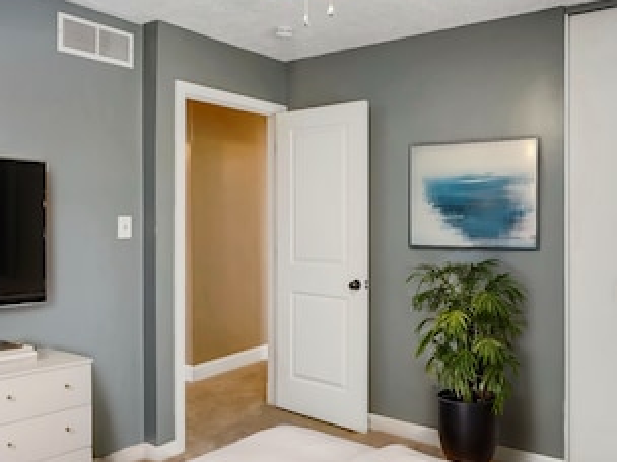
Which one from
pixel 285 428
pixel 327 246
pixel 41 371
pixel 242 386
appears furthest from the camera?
pixel 242 386

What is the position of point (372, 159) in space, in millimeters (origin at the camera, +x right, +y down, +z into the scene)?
(452, -483, 3903)

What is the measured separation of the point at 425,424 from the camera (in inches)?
142

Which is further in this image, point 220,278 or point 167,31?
point 220,278

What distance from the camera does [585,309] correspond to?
296 centimetres

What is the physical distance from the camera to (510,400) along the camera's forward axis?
3258mm

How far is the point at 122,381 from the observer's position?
351cm

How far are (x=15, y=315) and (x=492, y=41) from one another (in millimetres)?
2943

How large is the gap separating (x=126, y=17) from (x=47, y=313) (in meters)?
1.67

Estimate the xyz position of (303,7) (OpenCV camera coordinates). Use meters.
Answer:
(-0.01, -1.22, 3.23)

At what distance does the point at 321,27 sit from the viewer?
3540mm

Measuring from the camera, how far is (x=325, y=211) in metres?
4.00

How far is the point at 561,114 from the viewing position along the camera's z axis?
3.05 metres

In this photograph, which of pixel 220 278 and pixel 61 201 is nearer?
pixel 61 201

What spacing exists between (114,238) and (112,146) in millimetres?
513

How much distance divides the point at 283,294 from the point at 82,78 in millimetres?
1884

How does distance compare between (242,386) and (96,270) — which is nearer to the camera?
(96,270)

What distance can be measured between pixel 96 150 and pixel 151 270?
28.9 inches

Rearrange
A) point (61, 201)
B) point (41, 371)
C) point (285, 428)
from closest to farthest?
point (285, 428), point (41, 371), point (61, 201)

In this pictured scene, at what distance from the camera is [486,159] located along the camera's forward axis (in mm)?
3330

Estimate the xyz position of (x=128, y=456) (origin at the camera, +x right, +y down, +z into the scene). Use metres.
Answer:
(-1.00, 1.30, 3.50)

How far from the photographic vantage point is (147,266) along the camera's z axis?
359 cm

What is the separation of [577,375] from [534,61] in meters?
1.77
